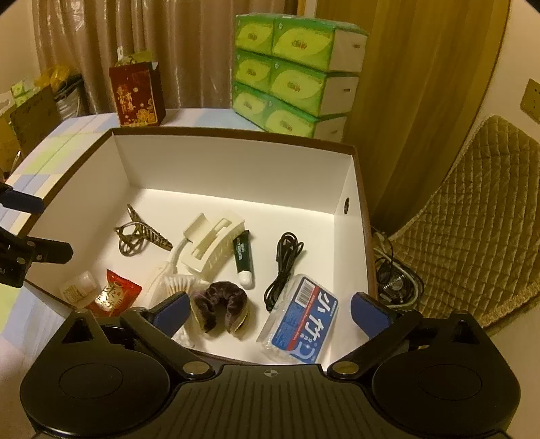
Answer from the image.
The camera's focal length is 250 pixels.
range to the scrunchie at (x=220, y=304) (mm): 238
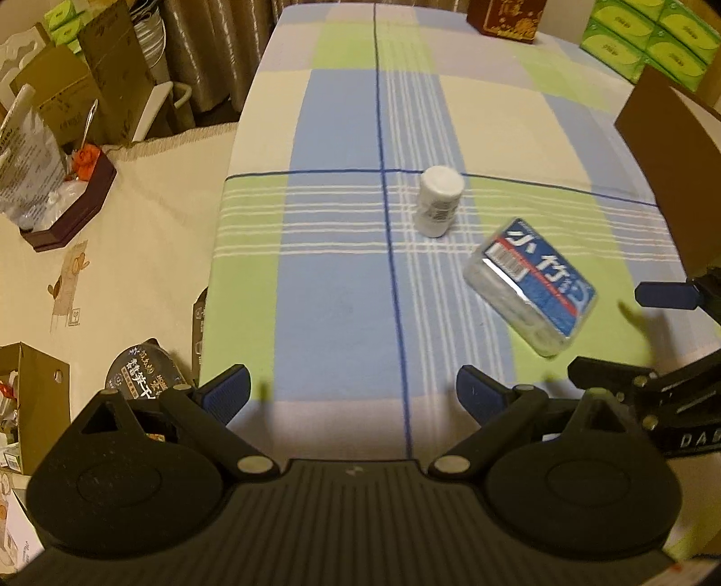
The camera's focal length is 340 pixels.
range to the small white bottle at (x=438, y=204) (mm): 198
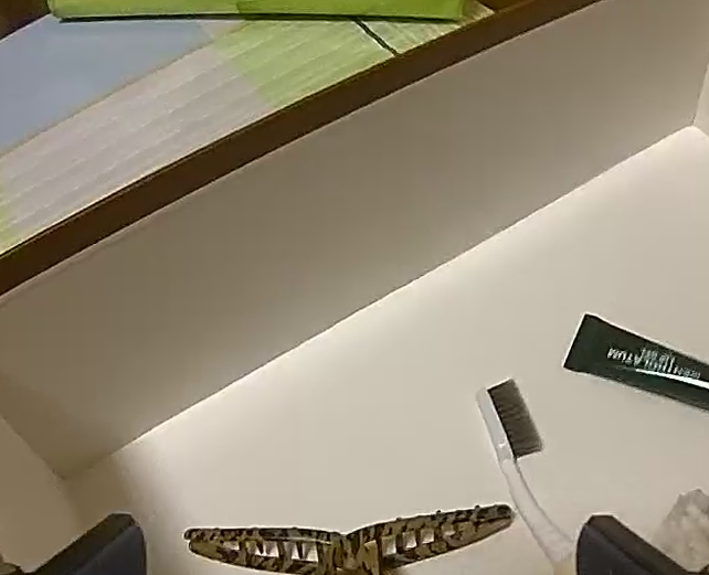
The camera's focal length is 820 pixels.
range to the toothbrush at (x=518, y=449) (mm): 287
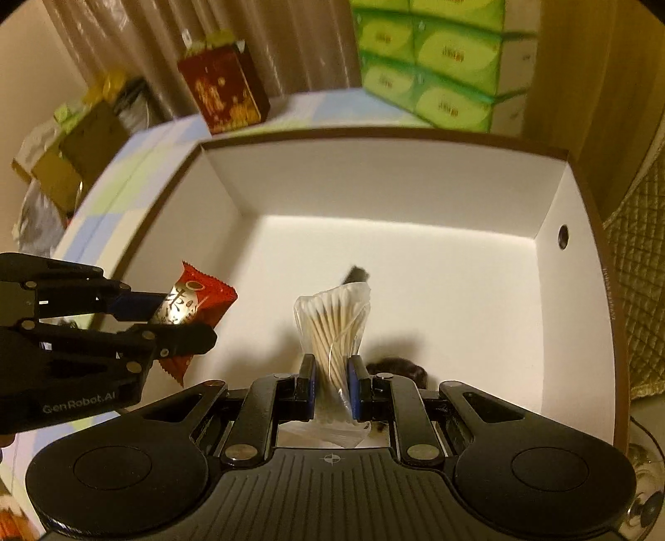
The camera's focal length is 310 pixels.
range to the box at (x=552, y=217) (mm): 215
